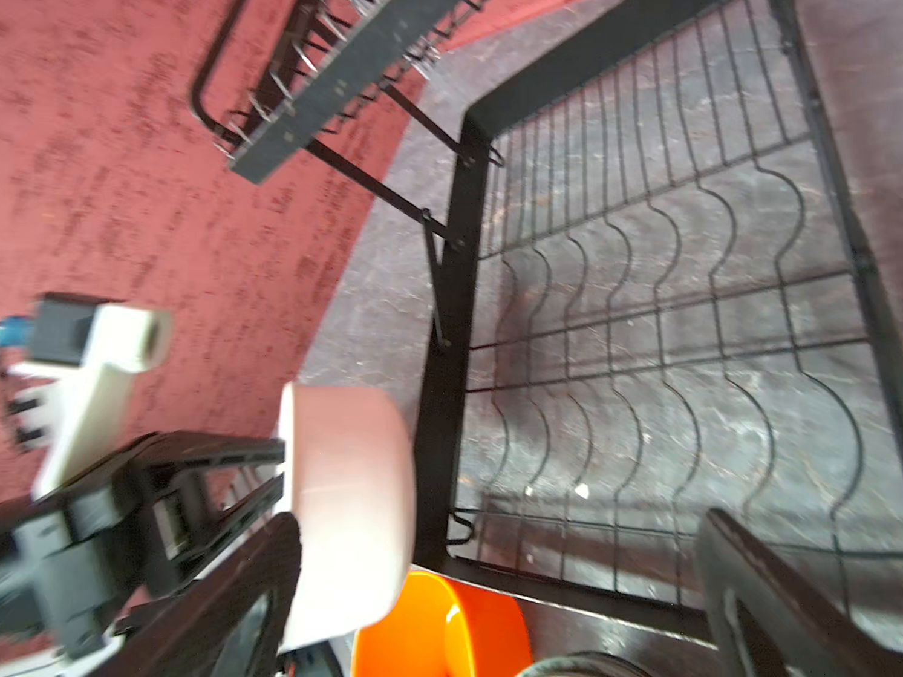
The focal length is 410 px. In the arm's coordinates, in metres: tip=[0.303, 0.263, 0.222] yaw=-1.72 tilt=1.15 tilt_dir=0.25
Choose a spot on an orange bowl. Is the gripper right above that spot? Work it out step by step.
Orange bowl: at (469, 633)
Where the gripper would land: (727, 548)
Error right in the picture: about -0.147 m
Error up in the picture: about -0.040 m
Picture right, in the arm's axes = (cos(yaw), sin(yaw)) = (cos(-1.72), sin(-1.72)) = (-0.149, -0.989)
Picture up, in the arm's axes = (-sin(yaw), cos(yaw)) = (0.989, -0.149)
Move = error right * picture right + error up * picture up = -0.147 * (-0.149, -0.989) + (-0.040) * (0.989, -0.149) = (-0.018, 0.151) m
Goal = tip + move = (0.303, 0.263) + (-0.018, 0.151) = (0.285, 0.414) m
Length of the move = sqrt((-0.018)^2 + 0.151^2) = 0.152 m
Lined up (within 0.02 m)? 0.152 >= 0.02, so no
